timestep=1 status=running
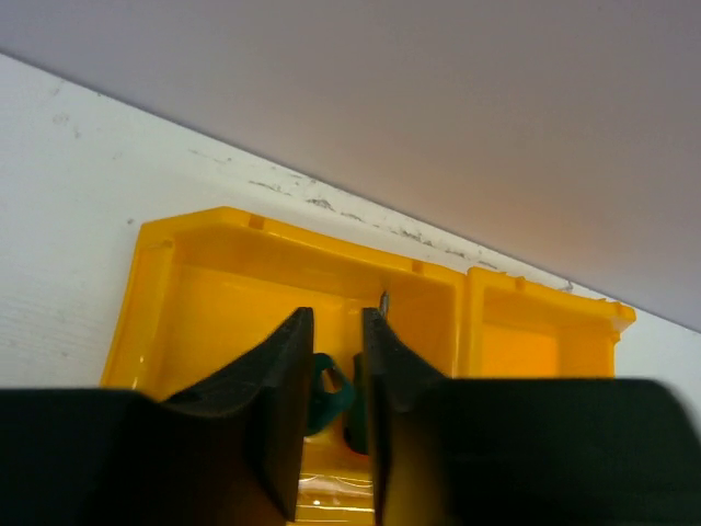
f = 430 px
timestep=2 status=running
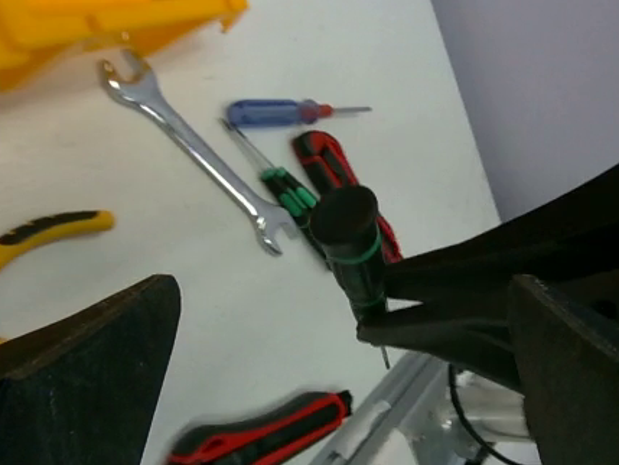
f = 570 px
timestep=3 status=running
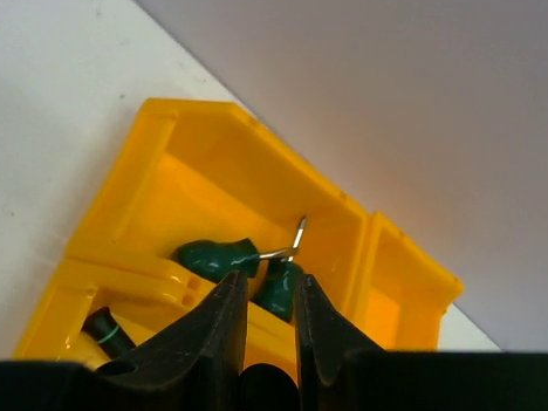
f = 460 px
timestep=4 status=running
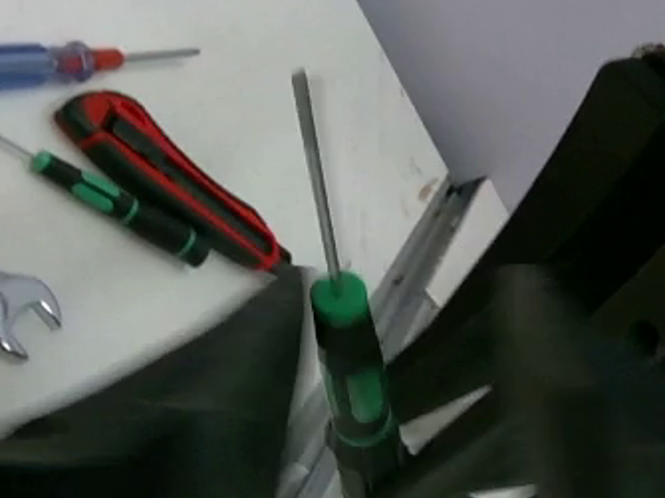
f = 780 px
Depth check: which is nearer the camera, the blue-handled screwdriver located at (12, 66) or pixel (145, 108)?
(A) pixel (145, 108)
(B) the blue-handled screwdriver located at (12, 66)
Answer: B
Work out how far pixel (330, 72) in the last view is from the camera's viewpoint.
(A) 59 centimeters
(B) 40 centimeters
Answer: A
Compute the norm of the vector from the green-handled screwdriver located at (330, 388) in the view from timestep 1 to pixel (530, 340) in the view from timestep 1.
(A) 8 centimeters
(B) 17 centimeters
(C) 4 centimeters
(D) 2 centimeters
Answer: B
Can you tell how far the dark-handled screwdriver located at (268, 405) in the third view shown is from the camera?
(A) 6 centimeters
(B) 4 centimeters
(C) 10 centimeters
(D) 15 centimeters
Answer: C
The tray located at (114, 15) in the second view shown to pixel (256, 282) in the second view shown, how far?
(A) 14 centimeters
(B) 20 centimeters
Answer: B
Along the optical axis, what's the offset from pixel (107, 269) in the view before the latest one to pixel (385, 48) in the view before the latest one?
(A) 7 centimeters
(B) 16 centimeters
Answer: A
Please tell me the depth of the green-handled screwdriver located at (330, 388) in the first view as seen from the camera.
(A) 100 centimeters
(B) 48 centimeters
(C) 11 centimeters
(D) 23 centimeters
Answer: D
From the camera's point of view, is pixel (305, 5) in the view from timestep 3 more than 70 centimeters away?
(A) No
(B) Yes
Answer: A
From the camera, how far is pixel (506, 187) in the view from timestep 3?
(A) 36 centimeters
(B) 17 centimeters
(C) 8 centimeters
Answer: A
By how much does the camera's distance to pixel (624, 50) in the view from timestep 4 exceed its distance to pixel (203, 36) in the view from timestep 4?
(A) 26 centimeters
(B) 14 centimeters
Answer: B
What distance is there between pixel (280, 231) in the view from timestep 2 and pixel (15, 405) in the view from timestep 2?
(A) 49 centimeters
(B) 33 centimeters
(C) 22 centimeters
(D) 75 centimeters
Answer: B
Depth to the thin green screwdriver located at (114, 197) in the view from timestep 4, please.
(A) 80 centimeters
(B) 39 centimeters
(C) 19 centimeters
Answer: B
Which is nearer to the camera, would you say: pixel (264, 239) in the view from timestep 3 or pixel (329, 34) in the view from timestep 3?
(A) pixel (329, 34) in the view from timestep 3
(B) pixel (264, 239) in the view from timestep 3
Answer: A
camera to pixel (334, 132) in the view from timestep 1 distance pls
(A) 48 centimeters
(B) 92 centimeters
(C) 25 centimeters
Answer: C
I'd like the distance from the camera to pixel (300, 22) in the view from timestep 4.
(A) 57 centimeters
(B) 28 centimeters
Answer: A
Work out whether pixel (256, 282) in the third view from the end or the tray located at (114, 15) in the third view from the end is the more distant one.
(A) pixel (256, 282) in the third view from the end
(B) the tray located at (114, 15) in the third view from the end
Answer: A
